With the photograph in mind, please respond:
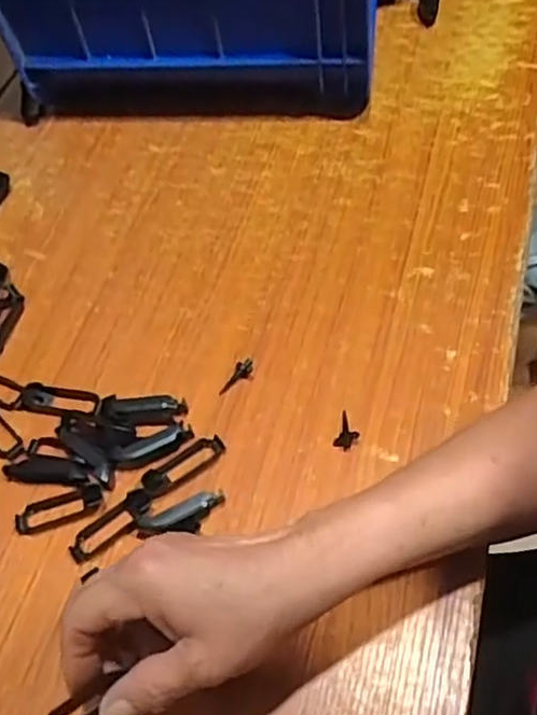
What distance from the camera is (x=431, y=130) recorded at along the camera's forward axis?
0.608 metres

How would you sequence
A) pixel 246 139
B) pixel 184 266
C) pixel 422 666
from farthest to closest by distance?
pixel 246 139 → pixel 184 266 → pixel 422 666

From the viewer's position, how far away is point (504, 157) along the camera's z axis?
577 millimetres

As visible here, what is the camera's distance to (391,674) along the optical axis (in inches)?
14.44

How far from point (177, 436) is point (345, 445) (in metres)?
0.109

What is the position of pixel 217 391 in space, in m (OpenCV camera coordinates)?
(-0.035, 0.024, 0.488)

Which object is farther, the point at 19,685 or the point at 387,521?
the point at 19,685

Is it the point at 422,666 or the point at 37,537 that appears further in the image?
the point at 37,537

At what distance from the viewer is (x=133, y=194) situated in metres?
0.608

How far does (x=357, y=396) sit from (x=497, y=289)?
0.134 meters

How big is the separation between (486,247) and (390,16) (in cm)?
30.0

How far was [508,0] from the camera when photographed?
69.1 centimetres

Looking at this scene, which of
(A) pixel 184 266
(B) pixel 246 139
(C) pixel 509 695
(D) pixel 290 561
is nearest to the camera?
(D) pixel 290 561

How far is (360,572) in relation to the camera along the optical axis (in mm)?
319

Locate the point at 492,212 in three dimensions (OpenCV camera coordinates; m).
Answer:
(0.174, -0.112, 0.546)

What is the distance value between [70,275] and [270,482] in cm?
24.2

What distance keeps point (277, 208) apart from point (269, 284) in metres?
0.078

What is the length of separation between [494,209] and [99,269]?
31.1 cm

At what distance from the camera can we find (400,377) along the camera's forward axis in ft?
1.560

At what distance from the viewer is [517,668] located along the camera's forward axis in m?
0.441

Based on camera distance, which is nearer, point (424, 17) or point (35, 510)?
point (35, 510)

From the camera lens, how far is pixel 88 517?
440mm

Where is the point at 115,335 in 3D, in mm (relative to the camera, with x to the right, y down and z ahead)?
(-111, -15, 527)
